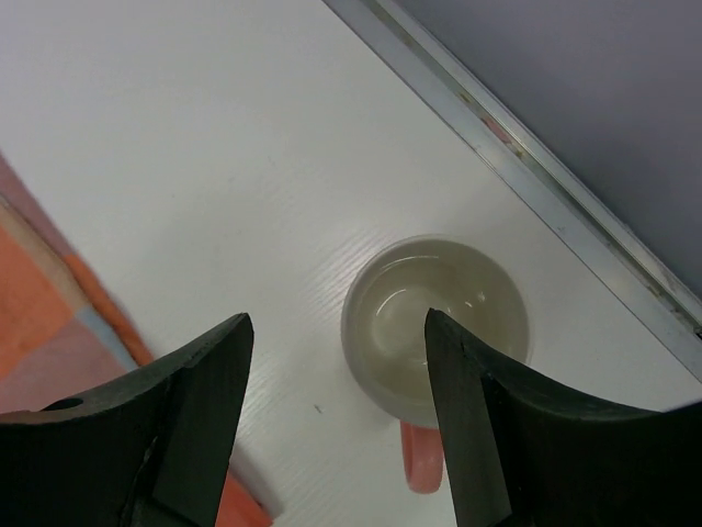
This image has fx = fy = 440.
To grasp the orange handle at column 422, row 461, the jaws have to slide right.
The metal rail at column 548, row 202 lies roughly 22.3 cm from the fingertips.
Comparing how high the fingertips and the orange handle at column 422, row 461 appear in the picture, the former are higher.
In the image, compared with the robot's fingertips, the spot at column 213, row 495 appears lower.
